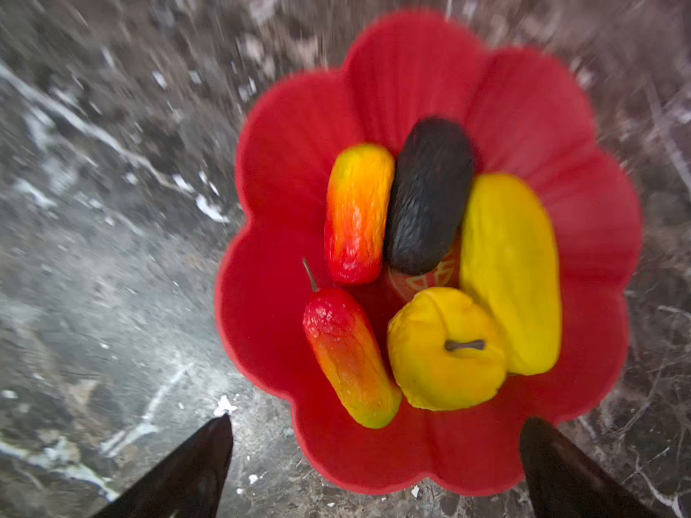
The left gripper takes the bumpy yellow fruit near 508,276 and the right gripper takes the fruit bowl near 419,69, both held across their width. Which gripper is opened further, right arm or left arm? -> right arm
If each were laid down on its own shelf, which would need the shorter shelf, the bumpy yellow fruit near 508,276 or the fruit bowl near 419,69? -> the bumpy yellow fruit
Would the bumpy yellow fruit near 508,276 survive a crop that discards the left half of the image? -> yes
